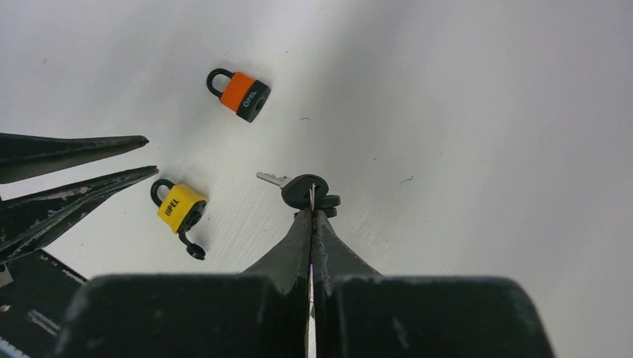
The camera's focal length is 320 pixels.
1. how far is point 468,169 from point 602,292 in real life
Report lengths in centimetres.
19.7 centimetres
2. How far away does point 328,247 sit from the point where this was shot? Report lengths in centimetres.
9.7 centimetres
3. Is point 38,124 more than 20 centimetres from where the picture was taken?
Yes
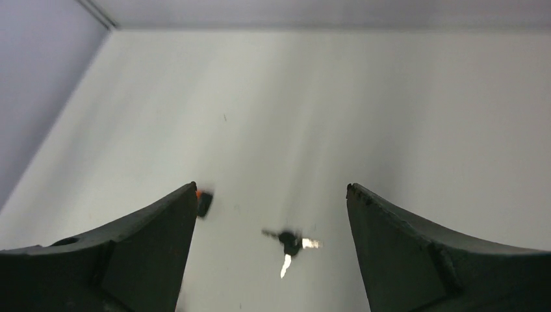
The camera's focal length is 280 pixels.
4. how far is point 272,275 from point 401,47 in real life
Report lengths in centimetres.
44.7 centimetres
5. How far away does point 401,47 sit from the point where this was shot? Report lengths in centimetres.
50.1 centimetres
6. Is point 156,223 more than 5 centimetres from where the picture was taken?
Yes
